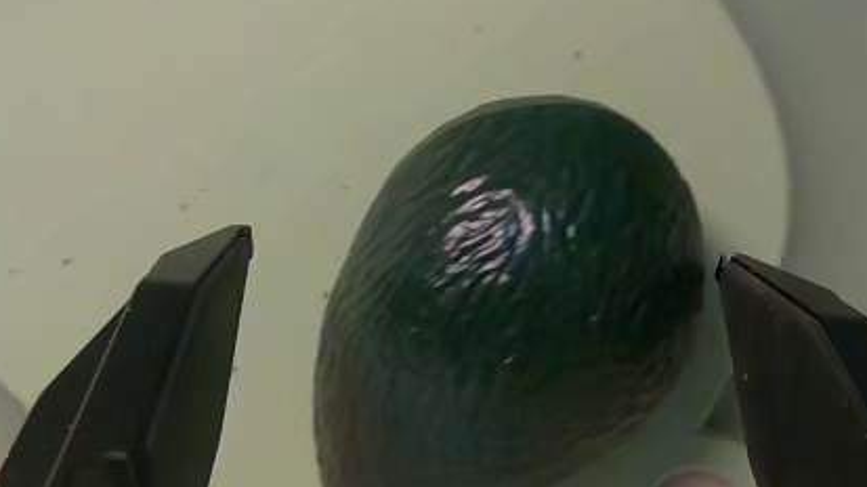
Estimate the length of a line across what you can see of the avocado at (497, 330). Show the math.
Actual span ~ 5.7 cm
Endpoints: (398, 164), (579, 466)
Span in the image = sqrt((579 - 398)**2 + (466 - 164)**2) = 352 px
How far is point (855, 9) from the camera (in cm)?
15.8
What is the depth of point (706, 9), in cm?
16.5
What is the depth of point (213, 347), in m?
0.105
